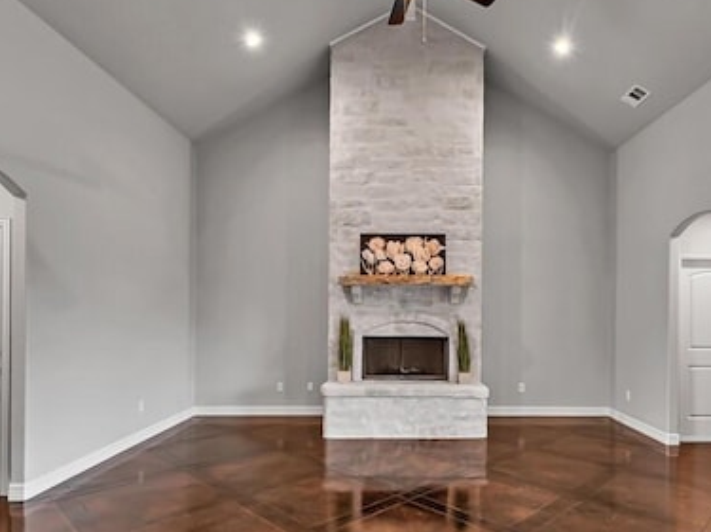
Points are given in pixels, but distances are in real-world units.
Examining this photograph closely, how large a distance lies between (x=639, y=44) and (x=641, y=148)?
59.1 inches

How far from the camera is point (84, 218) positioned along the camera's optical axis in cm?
459

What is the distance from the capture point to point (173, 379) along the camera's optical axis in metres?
6.15

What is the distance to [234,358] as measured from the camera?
21.9 feet

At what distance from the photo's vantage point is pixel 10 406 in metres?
3.91

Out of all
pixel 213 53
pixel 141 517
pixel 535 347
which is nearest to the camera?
pixel 141 517

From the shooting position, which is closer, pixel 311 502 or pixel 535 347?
pixel 311 502

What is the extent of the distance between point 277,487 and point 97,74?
3.82 meters

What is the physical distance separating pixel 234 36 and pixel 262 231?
92.0 inches

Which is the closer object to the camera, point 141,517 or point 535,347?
point 141,517

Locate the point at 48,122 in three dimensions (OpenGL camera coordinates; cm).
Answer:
(-227, 105, -422)

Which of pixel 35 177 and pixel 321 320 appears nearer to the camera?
pixel 35 177

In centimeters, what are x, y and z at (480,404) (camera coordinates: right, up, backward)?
(138, -151, -535)

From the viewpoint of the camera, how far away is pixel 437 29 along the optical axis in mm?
6244

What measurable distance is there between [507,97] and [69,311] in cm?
552

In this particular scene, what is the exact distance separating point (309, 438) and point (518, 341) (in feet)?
9.53

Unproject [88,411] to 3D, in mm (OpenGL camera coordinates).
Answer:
(-2250, -1266, -4517)

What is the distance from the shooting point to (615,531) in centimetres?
293

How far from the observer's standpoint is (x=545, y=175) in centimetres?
658

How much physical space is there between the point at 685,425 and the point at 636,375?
752mm

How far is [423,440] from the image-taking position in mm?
5284

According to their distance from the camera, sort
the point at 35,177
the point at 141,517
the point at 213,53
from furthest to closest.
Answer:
the point at 213,53, the point at 35,177, the point at 141,517

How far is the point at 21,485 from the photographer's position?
376 centimetres
